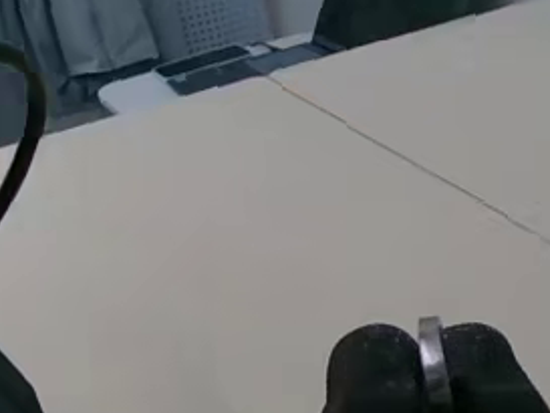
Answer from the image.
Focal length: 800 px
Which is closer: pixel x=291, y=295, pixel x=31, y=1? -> Pixel x=291, y=295
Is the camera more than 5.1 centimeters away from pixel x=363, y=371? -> Yes
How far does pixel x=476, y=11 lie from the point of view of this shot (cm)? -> 95.8 centimeters
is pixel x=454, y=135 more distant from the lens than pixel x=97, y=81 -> No
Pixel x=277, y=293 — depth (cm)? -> 39.4 centimeters
